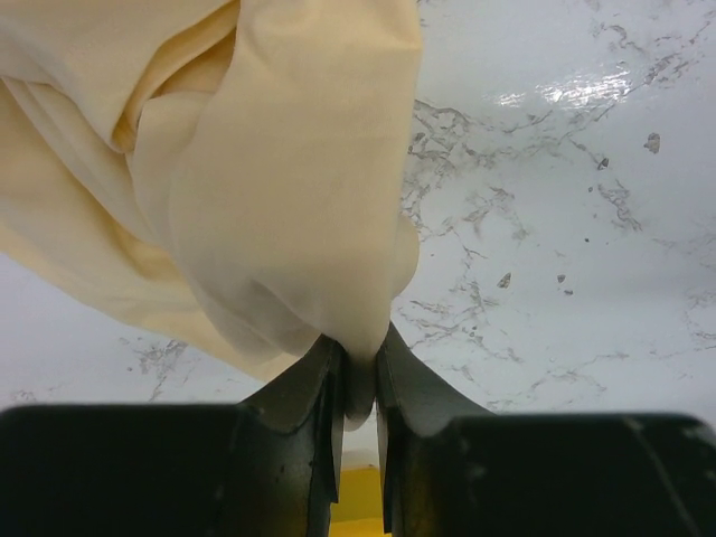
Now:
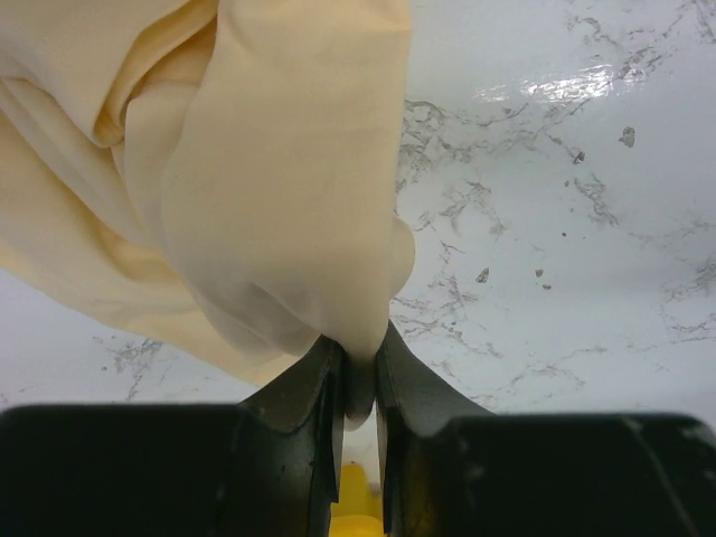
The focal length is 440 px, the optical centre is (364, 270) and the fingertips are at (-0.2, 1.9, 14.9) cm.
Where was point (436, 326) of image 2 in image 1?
[457, 330]
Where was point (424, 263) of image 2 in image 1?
[446, 267]
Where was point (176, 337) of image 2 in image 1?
[190, 335]
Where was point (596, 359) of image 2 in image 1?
[618, 365]
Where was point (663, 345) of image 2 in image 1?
[687, 351]
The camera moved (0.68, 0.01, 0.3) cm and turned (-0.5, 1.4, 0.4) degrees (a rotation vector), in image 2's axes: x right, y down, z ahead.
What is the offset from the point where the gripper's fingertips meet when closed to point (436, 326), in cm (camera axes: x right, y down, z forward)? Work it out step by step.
Same point in image 1: (457, 330)
Lens distortion: small
With the camera's turn undone = (457, 330) rotated by (0.5, -1.4, -0.4) degrees = (446, 325)
Disparity in x = 446 - 436 = 10 px
Pixels from centre = 446 - 364 = 82 px
Depth = (focal length * move right - pixels from centre * move ahead) / disparity = (440 * 0.68 - 82 * 0.3) / 10 = (299.2 - 24.6) / 10 = 274.6 / 10 = 27.5 cm
Right of the camera = (x - centre x) * depth / focal length = (436 - 364) * 27.5 / 440 = 4.5 cm
Down from the camera = (y - centre y) * depth / focal length = (326 - 270) * 27.5 / 440 = 3.5 cm
From the fingertips = (right, down, depth) - fingertips = (4.5, 3.5, 27.5) - (-0.2, 1.9, 14.9) = (4.7, 1.6, 12.6) cm
Between the fingers? no
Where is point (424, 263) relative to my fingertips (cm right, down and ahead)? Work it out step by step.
Same point in image 1: (446, 267)
Lens distortion: small
With the camera's turn undone = (446, 267) rotated by (0.5, -1.4, -0.4) degrees = (435, 263)
Disparity in x = 435 - 424 = 11 px
Pixels from centre = 435 - 364 = 71 px
Depth = (focal length * move right - pixels from centre * move ahead) / disparity = (440 * 0.68 - 71 * 0.3) / 11 = (299.2 - 21.3) / 11 = 277.9 / 11 = 25.3 cm
Right of the camera = (x - centre x) * depth / focal length = (424 - 364) * 25.3 / 440 = 3.5 cm
Down from the camera = (y - centre y) * depth / focal length = (263 - 270) * 25.3 / 440 = -0.4 cm
From the fingertips = (right, down, depth) - fingertips = (3.5, -0.4, 25.3) - (-0.2, 1.9, 14.9) = (3.7, -2.3, 10.4) cm
Between the fingers? no
